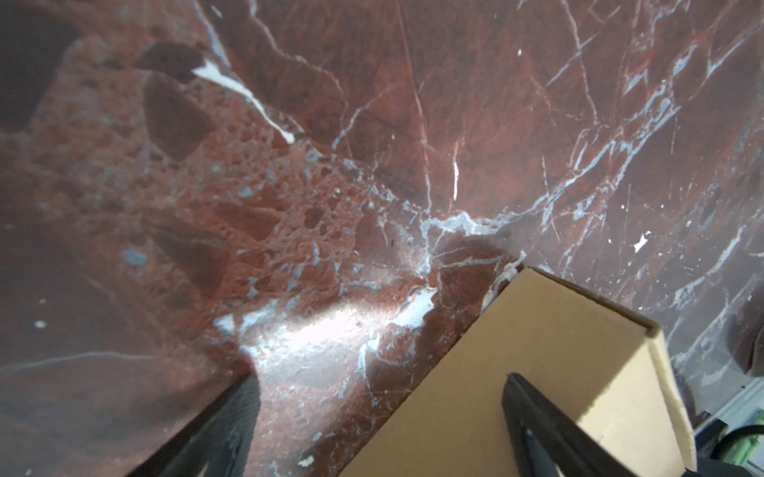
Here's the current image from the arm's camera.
### Figure out whether the cardboard @ (582, 346) lies left or right of the hand.
right

### From the wrist camera's point of view, how high or low is the cardboard @ (582, 346) relative to the gripper's aim? Measure in meters. Use signs: + is down.
-0.010

### Along the gripper's axis, how far is the cardboard @ (582, 346) ahead of the jaws? Measure in meters.
0.008

